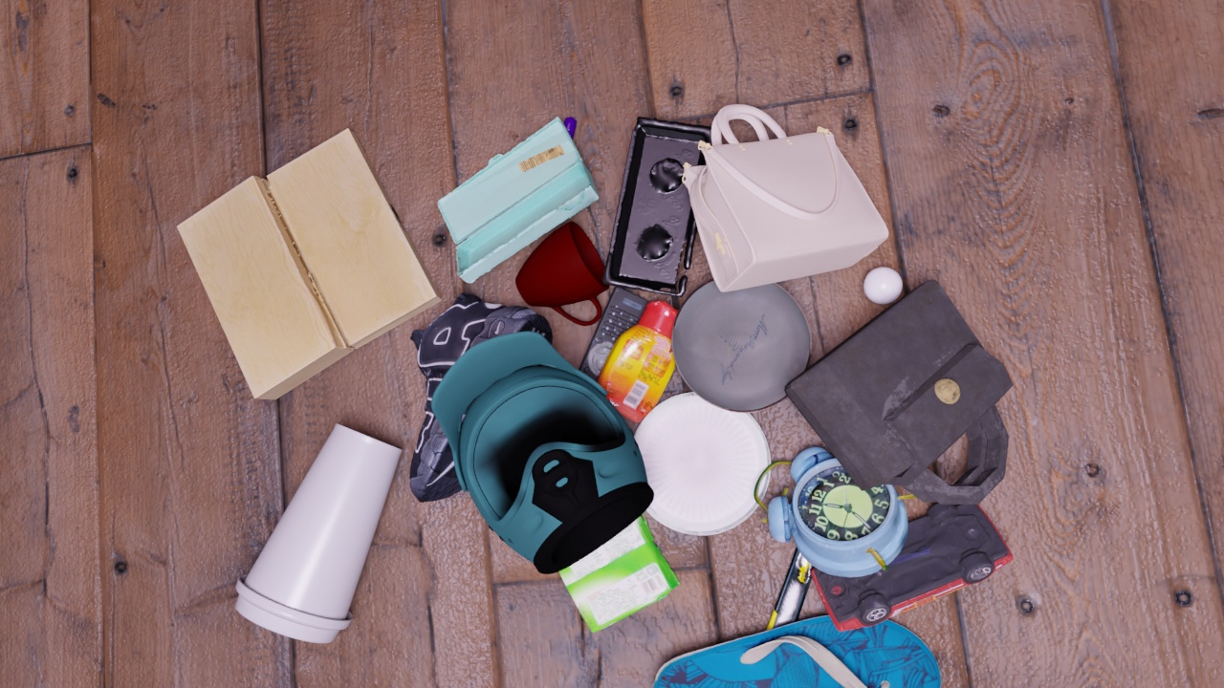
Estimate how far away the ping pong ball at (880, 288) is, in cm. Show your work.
Edge pixels: (862, 285), (903, 285)
Physical size parallel to the image plane ≈ 4.4 cm
Size in the image = 903 − 862 = 41 px
Focal length ≈ 880 px
Depth = focal length × physical size ÷ size in the image = 880 × 4.4 ÷ 41 = 94.4 cm
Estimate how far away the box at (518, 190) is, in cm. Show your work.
Edge pixels: (452, 240), (581, 155)
Physical size parallel to the image plane ≈ 18.0 cm
Size in the image = √((581 − 452)² + (240 − 155)²) = 154 px
Depth = focal length × physical size ÷ size in the image = 880 × 18.0 ÷ 154 = 102.9 cm
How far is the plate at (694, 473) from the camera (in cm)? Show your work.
Edge pixels: (695, 393), (695, 535)
Physical size parallel to the image plane ≈ 15.8 cm
Size in the image = 535 − 393 = 142 px
Depth = focal length × physical size ÷ size in the image = 880 × 15.8 ÷ 142 = 97.9 cm
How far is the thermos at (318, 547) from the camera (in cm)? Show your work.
Edge pixels: (362, 432), (280, 634)
Physical size parallel to the image plane ≈ 24.5 cm
Size in the image = √((362 − 280)² + (634 − 432)²) = 218 px
Depth = focal length × physical size ÷ size in the image = 880 × 24.5 ÷ 218 = 98.9 cm
